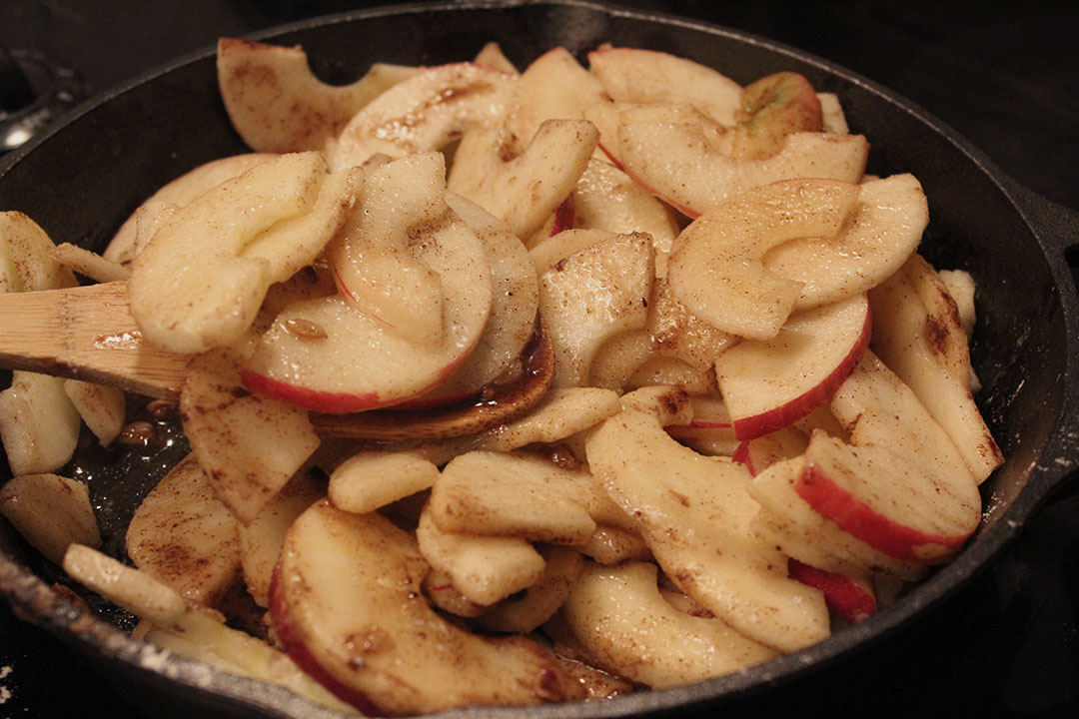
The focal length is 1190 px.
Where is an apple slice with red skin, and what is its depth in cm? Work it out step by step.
Pixel: (369, 351)
Endpoints: (264, 393), (490, 277)
Span in pixels = √((490 - 264)² + (393 - 277)²) = 254 px
Actual span ≈ 6.3 cm
Depth = focal length × actual span / span in pixels = 1190 × 6.3 / 254 = 29.5 cm
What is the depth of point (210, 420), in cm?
28.9
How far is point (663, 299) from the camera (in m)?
0.347
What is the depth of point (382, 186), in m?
0.324
